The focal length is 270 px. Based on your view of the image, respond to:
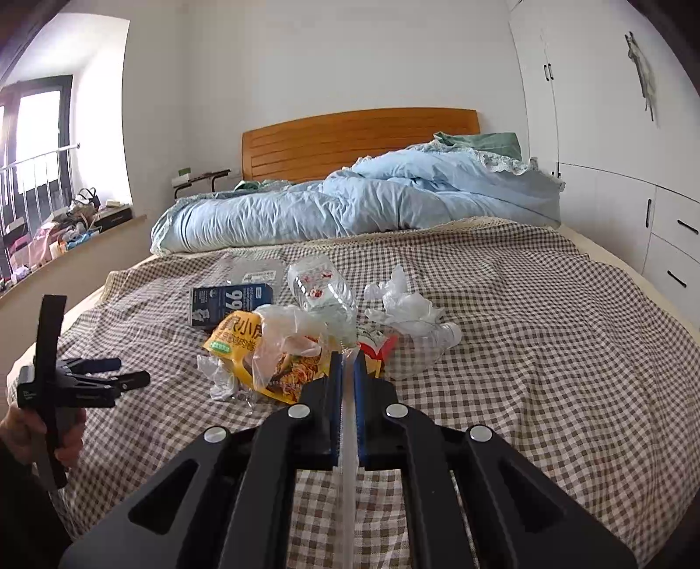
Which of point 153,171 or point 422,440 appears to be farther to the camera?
point 153,171

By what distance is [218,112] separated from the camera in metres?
1.685

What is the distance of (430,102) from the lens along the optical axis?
4.956 feet

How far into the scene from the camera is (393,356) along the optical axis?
0.321 meters

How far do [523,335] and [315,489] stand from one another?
315 mm

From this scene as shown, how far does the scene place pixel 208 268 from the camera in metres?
0.654

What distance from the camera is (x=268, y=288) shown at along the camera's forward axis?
1.269ft

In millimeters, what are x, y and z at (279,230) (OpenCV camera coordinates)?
(-203, -176, 764)

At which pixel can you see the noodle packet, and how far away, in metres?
[280, 372], 0.263 metres

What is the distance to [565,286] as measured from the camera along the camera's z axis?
0.405 meters

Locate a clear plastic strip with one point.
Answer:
(349, 438)

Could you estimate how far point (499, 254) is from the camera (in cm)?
56.9

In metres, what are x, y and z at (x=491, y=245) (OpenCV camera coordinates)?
(0.360, -0.112, 0.602)

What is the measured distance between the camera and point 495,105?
141.6cm

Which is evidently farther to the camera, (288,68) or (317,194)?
(288,68)

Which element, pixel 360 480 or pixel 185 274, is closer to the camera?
pixel 360 480

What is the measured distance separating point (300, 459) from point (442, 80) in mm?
2166

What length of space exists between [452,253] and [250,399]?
0.528m

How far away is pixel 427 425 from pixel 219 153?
7.839 feet
